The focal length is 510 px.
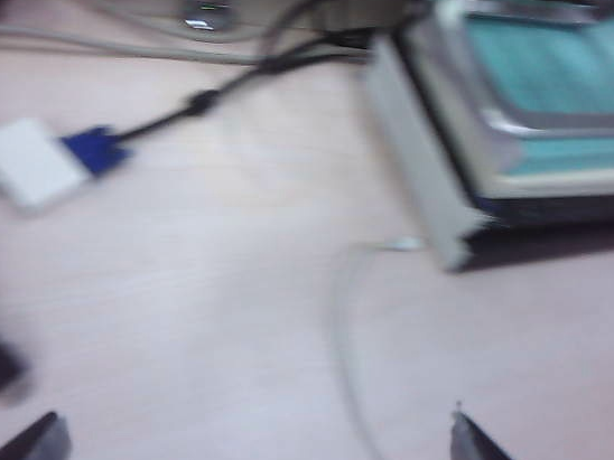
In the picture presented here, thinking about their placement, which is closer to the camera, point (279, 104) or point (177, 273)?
point (177, 273)

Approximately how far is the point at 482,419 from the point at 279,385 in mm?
140

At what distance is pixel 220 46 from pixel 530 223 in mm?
292

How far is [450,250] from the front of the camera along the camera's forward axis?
1.271 feet

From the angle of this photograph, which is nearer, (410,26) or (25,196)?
(25,196)

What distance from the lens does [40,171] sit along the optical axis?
304 millimetres

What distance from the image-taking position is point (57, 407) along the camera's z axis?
0.839ft

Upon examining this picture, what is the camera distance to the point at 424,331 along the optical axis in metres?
0.357

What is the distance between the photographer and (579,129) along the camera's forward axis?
1.204ft

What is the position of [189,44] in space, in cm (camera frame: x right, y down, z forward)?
(-9.8, -15.5, 42.4)

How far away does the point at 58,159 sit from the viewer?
0.311 m

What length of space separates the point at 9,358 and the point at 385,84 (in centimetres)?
34.8

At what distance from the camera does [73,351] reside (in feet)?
0.891

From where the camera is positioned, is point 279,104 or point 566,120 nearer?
point 566,120

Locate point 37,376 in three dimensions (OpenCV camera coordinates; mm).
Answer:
(-137, 75, 260)

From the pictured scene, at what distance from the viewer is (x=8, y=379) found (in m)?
0.244

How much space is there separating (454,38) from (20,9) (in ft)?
1.067

